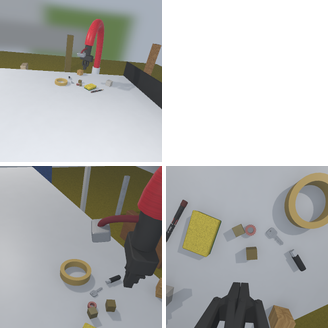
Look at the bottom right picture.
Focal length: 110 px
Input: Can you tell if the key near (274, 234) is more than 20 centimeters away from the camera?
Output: Yes
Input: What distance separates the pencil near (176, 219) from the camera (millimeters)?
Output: About 228 millimeters
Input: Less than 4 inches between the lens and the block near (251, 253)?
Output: No
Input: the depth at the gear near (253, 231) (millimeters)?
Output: About 233 millimeters
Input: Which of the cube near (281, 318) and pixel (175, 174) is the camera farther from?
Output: The cube near (281, 318)
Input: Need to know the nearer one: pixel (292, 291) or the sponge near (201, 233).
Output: The sponge near (201, 233)
